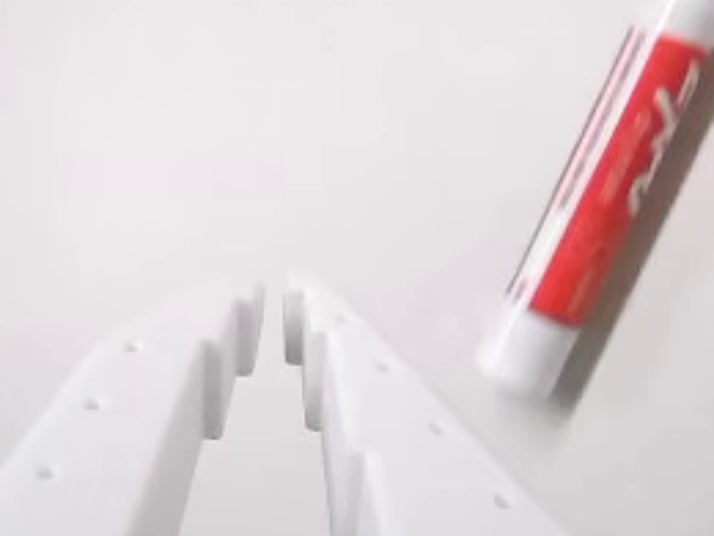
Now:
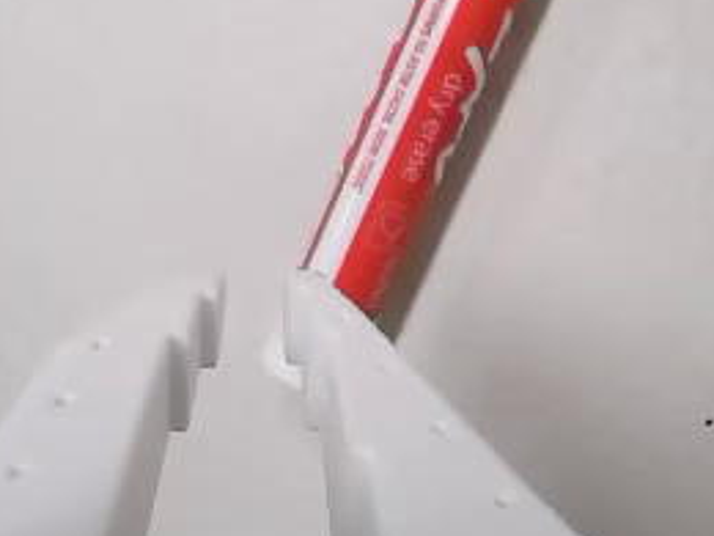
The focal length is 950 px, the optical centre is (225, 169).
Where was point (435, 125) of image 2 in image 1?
[628, 156]
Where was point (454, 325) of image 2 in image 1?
[653, 343]
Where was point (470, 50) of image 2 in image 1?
[659, 94]
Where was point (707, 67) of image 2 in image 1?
out of view
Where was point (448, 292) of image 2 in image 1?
[648, 312]
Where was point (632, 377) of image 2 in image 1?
out of view
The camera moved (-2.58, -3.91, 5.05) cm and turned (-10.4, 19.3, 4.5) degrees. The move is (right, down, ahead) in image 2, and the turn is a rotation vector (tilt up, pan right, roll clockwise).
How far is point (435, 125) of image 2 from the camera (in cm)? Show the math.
Same point in image 1: (628, 156)
Lens distortion: small
Without the rotation = (628, 156) rotated by (10.4, -19.3, -4.5) degrees = (282, -30)
Parallax in y = -30 - 125 = -155 px
Pixels from centre = -30 - 169 = -199 px
Depth = (focal length × move down - pixels from centre × move ahead) / parallax = (950 × (-3.91) - (-199) × 5.05) / (-155) = (-3714.5 - (-1004.95)) / (-155) = -2709.55 / (-155) = 17.5 cm
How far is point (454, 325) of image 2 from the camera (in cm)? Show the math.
Same point in image 1: (653, 343)
Lens distortion: small
Without the rotation = (653, 343) rotated by (10.4, -19.3, -4.5) degrees = (308, 141)
Parallax in y = 141 - 325 = -184 px
Pixels from centre = 141 - 169 = -28 px
Depth = (focal length × move down - pixels from centre × move ahead) / parallax = (950 × (-3.91) - (-28) × 5.05) / (-184) = (-3714.5 - (-141.4)) / (-184) = -3573.1 / (-184) = 19.4 cm
